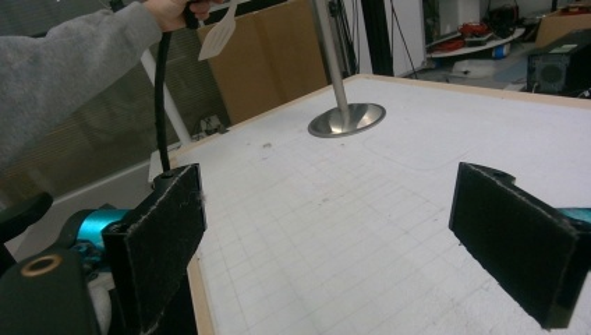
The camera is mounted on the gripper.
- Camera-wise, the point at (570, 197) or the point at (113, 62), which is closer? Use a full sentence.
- Of the point at (570, 197) and the point at (113, 62), the lower depth value goes to the point at (570, 197).
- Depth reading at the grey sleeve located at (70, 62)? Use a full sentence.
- The camera's distance to the grey sleeve located at (70, 62) comes out to 48.2cm.
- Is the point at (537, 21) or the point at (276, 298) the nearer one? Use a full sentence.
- Between the point at (537, 21) and the point at (276, 298), the lens is nearest to the point at (276, 298).
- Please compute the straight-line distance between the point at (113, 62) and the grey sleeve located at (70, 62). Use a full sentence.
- The grey sleeve located at (70, 62) lies at a distance from the point at (113, 62) of about 6.3cm.
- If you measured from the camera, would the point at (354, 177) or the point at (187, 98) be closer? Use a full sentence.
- Between the point at (354, 177) and the point at (187, 98), the one that comes first in depth is the point at (354, 177).
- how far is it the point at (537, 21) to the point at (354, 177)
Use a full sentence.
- The point at (354, 177) lies at a distance from the point at (537, 21) of about 356.8cm.
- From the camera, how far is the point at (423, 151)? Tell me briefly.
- From the lens, the point at (423, 151) is about 40.2cm away.
